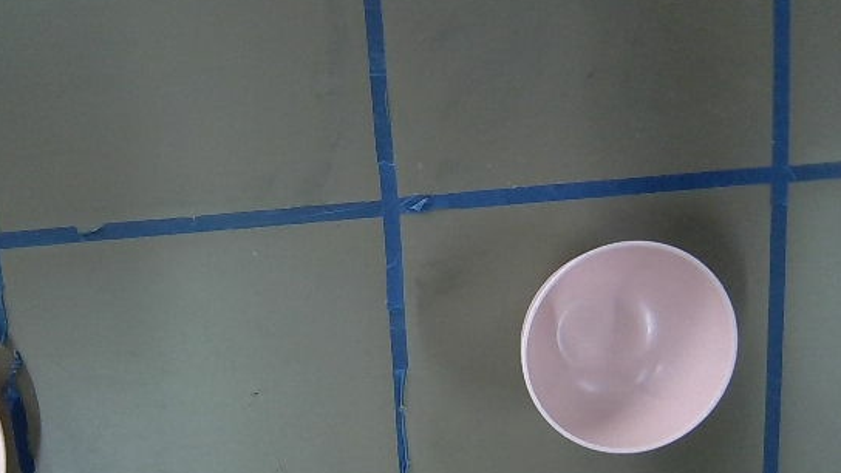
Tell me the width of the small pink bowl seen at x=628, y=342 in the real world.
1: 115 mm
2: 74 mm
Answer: 1
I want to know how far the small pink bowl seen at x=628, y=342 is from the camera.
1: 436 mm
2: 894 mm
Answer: 1
